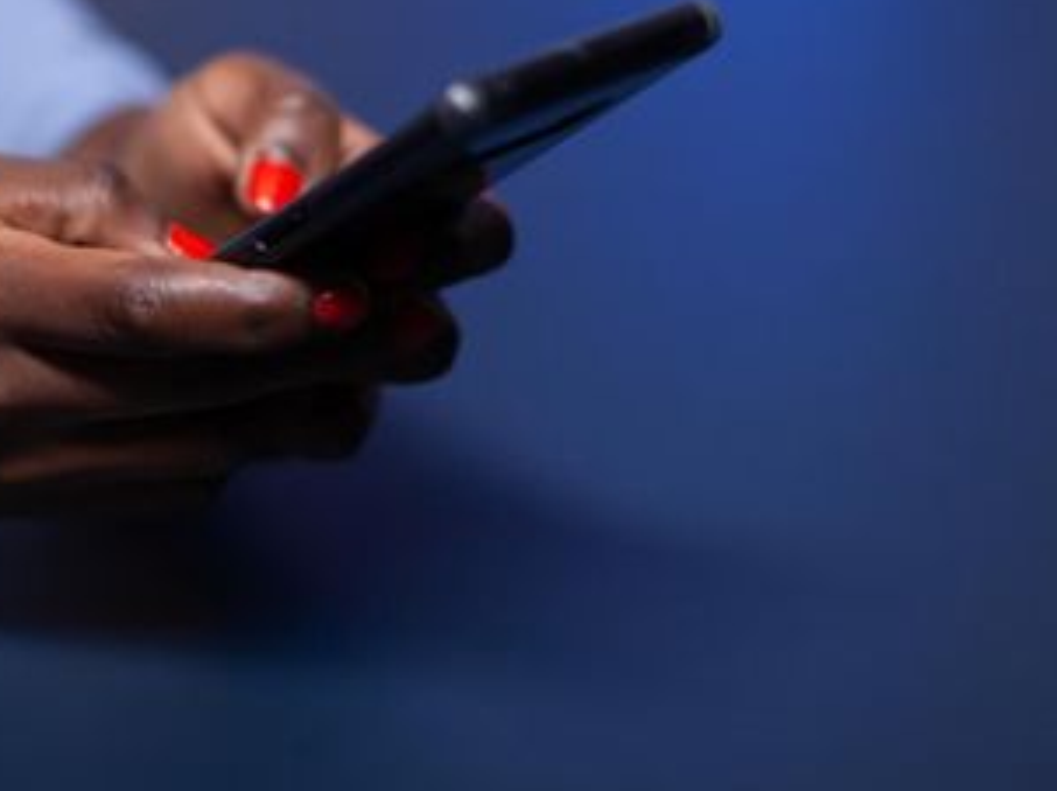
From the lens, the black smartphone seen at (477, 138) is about 58.8 centimeters away.
